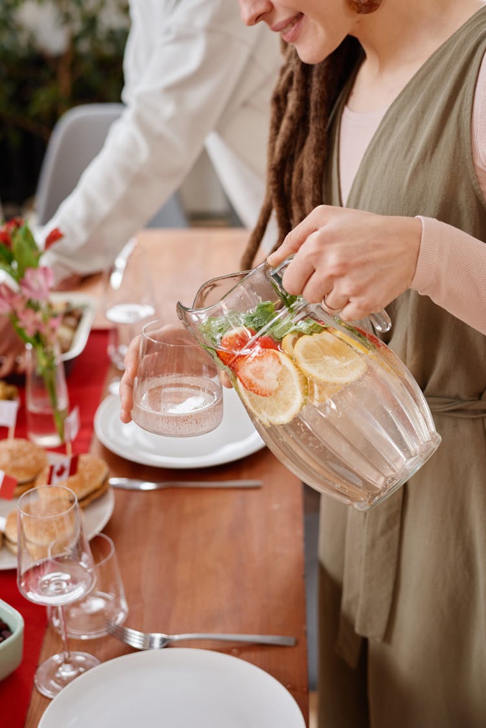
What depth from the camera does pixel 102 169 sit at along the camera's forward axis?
72.4 inches

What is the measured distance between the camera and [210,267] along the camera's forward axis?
238 centimetres

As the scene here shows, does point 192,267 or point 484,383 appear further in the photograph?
point 192,267

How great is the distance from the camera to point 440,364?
1.07 meters

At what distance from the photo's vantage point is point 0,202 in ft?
18.3

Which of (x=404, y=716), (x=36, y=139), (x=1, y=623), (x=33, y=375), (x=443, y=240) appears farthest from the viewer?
(x=36, y=139)

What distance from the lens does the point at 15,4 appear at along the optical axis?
4.84 meters

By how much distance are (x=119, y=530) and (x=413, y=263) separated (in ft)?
2.28

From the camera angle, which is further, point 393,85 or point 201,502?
point 201,502

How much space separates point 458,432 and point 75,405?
2.79 feet

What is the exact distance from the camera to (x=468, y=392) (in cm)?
108

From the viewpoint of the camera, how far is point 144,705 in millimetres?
933

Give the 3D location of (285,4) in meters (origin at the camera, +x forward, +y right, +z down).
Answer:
(0.94, 0.05, -0.42)

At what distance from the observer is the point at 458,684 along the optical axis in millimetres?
1195

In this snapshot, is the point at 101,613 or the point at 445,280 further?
the point at 101,613

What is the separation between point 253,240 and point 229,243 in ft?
4.34

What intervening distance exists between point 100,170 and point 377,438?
123cm

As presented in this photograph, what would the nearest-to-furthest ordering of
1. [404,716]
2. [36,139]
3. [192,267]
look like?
[404,716] < [192,267] < [36,139]

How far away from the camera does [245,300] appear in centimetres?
86

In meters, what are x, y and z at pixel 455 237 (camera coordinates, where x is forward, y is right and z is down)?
(0.80, 0.21, -0.13)

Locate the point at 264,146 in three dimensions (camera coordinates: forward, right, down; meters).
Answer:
(1.94, 0.05, -0.52)

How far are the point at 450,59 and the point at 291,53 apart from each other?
347 millimetres

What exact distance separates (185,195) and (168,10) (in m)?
3.78
